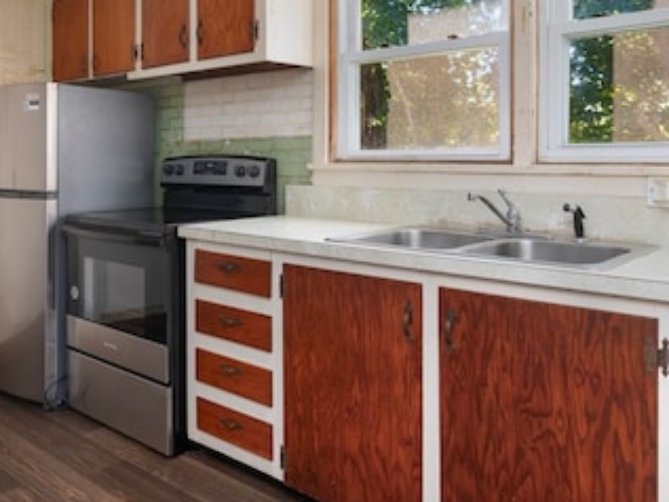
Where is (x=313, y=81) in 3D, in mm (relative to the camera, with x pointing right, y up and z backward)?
(-106, 797, -2913)

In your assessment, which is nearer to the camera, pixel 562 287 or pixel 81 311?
pixel 562 287

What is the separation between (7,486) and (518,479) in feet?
5.78

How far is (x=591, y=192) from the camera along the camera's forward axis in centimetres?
226

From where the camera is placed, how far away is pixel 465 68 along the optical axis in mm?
2601

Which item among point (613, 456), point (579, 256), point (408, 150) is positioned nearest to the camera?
point (613, 456)

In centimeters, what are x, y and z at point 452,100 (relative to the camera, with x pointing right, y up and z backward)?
(47, 63, -265)

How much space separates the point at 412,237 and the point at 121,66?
183 centimetres

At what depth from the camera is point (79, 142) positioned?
304cm

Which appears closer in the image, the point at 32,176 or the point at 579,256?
the point at 579,256

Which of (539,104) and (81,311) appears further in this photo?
(81,311)

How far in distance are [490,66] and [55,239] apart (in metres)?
2.12

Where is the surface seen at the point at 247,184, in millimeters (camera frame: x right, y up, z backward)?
(-434, 331, -3073)

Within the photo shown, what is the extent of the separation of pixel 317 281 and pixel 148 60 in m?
1.67

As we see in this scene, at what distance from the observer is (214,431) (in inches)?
99.0

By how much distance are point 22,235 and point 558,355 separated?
2513 millimetres

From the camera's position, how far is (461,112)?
2628mm

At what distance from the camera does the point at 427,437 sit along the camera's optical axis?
1966 millimetres

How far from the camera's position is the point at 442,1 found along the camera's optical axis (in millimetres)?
2636

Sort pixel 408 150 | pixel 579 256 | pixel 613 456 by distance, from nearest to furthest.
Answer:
pixel 613 456
pixel 579 256
pixel 408 150

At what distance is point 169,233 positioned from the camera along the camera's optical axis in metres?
2.49

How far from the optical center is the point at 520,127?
2.41 meters

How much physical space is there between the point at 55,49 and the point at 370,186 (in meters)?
2.23
